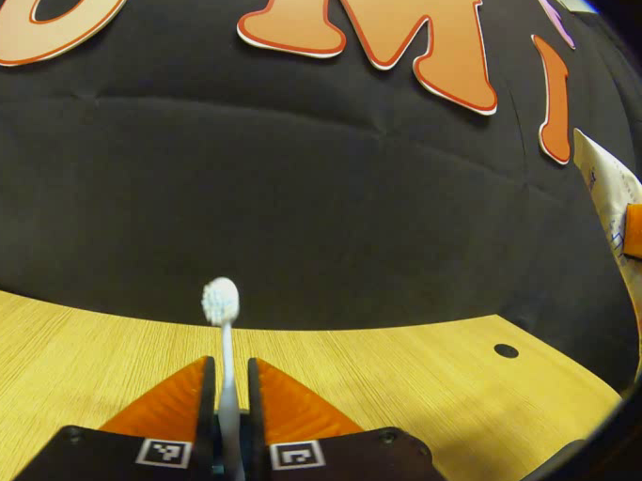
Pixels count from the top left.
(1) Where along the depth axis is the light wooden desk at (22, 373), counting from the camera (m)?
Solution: about 0.160 meters
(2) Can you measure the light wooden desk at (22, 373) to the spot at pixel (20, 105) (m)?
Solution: about 0.362 meters
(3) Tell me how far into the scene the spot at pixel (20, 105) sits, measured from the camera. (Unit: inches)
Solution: about 7.2 inches
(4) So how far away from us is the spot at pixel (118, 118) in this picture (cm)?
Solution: about 23.9 centimeters
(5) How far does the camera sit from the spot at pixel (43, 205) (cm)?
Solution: about 24.2 centimeters
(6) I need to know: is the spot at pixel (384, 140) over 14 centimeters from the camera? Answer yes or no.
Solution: yes
